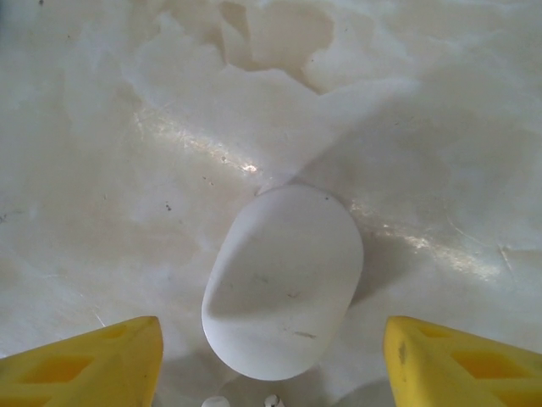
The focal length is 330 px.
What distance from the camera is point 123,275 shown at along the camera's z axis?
0.127 meters

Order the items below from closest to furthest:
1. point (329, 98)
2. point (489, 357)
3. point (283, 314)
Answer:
point (489, 357), point (283, 314), point (329, 98)

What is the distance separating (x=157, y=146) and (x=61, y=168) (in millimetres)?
39

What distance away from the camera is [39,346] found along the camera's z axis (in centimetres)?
13.4

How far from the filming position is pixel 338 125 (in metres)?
0.114

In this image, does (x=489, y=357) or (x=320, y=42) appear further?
(x=320, y=42)

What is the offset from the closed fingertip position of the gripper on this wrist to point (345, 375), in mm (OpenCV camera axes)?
(26, 26, 28)

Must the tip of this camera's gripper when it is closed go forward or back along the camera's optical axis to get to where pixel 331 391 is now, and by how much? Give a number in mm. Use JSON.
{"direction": "forward", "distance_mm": 29}

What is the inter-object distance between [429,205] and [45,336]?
156 millimetres

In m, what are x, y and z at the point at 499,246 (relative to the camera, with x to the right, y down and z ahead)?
(0.077, 0.013, 0.111)

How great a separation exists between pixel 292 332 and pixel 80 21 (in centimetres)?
13.0

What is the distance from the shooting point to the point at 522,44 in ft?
0.345

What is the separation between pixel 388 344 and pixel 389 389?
42 millimetres

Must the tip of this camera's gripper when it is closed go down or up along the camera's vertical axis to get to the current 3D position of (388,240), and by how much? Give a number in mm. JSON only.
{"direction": "up", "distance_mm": 24}

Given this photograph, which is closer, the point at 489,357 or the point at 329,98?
the point at 489,357

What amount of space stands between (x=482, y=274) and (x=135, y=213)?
12.5cm

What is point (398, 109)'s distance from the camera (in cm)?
11.1

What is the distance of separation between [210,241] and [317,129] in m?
0.055

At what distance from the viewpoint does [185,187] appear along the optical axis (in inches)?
4.78

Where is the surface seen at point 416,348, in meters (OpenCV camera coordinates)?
(0.033, 0.032, 0.074)

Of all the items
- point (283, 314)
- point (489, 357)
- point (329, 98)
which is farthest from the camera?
point (329, 98)

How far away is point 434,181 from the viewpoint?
112mm

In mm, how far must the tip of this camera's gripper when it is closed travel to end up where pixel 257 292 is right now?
12

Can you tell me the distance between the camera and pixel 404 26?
108 mm

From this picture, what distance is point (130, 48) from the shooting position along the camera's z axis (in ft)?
0.390

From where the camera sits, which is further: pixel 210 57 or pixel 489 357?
pixel 210 57

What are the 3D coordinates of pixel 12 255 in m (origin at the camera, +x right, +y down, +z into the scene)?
(-0.103, 0.019, 0.131)
